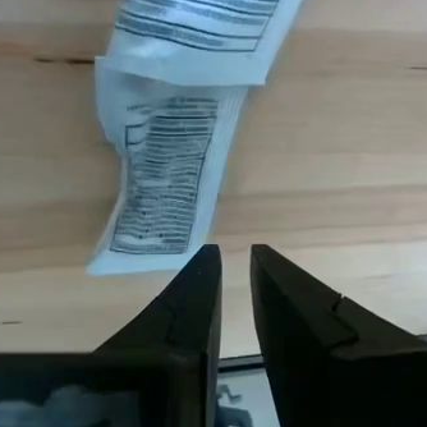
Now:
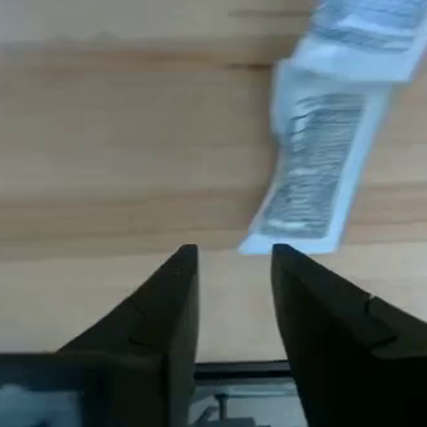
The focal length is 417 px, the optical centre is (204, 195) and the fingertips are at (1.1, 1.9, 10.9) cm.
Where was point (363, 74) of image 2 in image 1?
[205, 77]
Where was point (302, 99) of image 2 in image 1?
[134, 104]
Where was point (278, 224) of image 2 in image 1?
[130, 240]
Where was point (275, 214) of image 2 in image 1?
[125, 229]
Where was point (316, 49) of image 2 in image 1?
[137, 46]
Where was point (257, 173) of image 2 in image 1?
[95, 185]
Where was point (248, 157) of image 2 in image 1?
[82, 168]
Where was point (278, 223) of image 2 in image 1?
[130, 239]
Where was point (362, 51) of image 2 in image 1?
[198, 51]
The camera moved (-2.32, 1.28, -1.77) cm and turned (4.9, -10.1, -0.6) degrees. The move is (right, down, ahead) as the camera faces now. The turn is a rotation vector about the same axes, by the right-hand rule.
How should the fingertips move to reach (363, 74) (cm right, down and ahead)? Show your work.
Match in image 1: (205, 77)
Lens distortion: small
With the camera's turn undone = (205, 77) rotated by (-4.9, 10.1, 0.6) degrees = (280, 114)
Disparity in x = 280 − 363 = -83 px
Pixels from centre = 280 − 204 = 76 px
Depth = (focal length × move right − pixels from centre × move ahead) / disparity = (417 × (-2.32) − 76 × (-1.77)) / (-83) = (-967.44 − (-134.52)) / (-83) = -832.92 / (-83) = 10.0 cm
Right of the camera = (x − centre x) × depth / focal length = (363 − 204) × 10.0 / 417 = 3.8 cm
Down from the camera = (y − centre y) × depth / focal length = (74 − 195) × 10.0 / 417 = -2.9 cm
From the fingertips = (right, down, depth) − fingertips = (3.8, -2.9, 10.0) − (1.1, 1.9, 10.9) = (2.7, -4.8, -0.9) cm
Would the fingertips close on that exact spot? no
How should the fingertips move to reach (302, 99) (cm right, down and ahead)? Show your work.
Match in image 1: (134, 104)
Lens distortion: small
With the camera's turn undone = (134, 104) rotated by (-4.9, 10.1, 0.6) degrees = (209, 141)
Disparity in x = 209 − 302 = -93 px
Pixels from centre = 209 − 204 = 5 px
Depth = (focal length × move right − pixels from centre × move ahead) / disparity = (417 × (-2.32) − 5 × (-1.77)) / (-93) = (-967.44 − (-8.85)) / (-93) = -958.59 / (-93) = 10.3 cm
Right of the camera = (x − centre x) × depth / focal length = (302 − 204) × 10.3 / 417 = 2.4 cm
Down from the camera = (y − centre y) × depth / focal length = (99 − 195) × 10.3 / 417 = -2.4 cm
From the fingertips = (right, down, depth) − fingertips = (2.4, -2.4, 10.3) − (1.1, 1.9, 10.9) = (1.3, -4.3, -0.6) cm
Would the fingertips close on that exact spot? no
